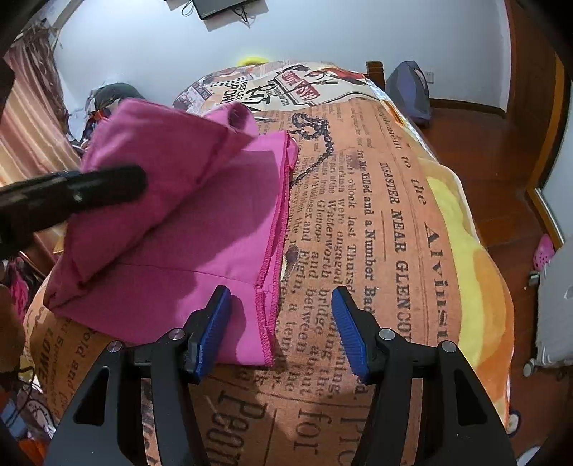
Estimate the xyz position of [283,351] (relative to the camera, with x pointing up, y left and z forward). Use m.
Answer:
(-0.062, -0.002, 0.109)

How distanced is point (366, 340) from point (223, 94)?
726 millimetres

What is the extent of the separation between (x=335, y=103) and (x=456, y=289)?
339mm

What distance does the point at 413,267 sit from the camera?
0.134 metres

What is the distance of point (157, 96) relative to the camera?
130.7 cm

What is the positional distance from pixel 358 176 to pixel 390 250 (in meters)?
0.082

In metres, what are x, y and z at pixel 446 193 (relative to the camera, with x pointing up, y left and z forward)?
(0.047, -0.177, 0.183)

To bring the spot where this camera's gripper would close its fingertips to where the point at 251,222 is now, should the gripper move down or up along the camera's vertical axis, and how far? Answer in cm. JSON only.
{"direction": "up", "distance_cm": 4.7}

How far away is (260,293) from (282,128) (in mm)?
266

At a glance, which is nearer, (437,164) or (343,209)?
(343,209)

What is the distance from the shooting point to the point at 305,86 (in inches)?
15.78

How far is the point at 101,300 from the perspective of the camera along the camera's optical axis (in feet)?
0.365

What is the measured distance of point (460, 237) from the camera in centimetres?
14.5

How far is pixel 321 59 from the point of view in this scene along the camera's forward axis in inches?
43.09

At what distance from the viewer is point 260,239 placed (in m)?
0.150

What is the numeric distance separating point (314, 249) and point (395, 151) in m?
0.169

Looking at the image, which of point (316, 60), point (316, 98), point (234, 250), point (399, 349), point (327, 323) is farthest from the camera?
point (316, 60)

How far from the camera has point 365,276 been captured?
139mm

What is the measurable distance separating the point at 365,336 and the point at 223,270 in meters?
0.093

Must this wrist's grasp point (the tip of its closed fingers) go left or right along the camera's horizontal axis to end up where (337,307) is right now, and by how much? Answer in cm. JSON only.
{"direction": "right", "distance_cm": 2.8}

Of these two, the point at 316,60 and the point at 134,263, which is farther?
the point at 316,60

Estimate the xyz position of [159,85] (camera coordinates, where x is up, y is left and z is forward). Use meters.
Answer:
(1.188, 0.934, 1.227)

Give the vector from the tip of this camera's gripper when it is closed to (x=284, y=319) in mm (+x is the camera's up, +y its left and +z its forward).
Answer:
(-11, -2, -6)

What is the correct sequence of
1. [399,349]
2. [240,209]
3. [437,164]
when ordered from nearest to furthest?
1. [399,349]
2. [240,209]
3. [437,164]

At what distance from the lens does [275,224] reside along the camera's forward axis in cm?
15.8

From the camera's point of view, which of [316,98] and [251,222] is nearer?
[251,222]

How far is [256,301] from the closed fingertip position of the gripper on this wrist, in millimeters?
16
